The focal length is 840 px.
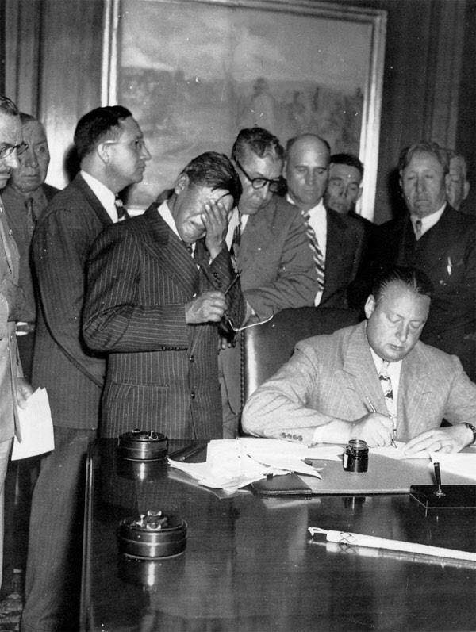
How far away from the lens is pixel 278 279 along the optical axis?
338cm

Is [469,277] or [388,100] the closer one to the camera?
[469,277]

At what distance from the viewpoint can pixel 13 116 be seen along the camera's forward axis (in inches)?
93.9

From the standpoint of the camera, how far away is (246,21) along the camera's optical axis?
502 centimetres

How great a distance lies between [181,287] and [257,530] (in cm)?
121

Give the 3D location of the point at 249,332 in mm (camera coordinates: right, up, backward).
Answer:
(40, -57, -2885)

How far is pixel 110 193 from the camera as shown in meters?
3.30

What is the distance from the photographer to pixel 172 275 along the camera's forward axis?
2.70m

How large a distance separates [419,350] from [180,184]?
1015mm

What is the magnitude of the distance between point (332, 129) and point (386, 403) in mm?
2874

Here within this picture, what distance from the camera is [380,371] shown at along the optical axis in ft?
9.36

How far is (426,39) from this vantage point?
5.34 metres

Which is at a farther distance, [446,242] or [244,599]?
[446,242]

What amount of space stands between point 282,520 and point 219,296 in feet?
3.23

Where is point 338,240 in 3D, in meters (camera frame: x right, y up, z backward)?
(0.48, 0.36, -4.01)

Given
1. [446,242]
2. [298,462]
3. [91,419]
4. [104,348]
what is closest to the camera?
[298,462]

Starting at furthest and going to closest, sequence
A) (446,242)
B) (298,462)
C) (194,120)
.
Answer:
(194,120)
(446,242)
(298,462)

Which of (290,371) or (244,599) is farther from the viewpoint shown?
(290,371)

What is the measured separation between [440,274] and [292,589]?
263 centimetres

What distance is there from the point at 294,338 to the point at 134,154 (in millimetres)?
1028

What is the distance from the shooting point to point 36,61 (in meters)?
4.71

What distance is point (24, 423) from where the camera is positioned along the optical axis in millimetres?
2504

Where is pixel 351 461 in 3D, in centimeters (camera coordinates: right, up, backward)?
(28, -36, -210)
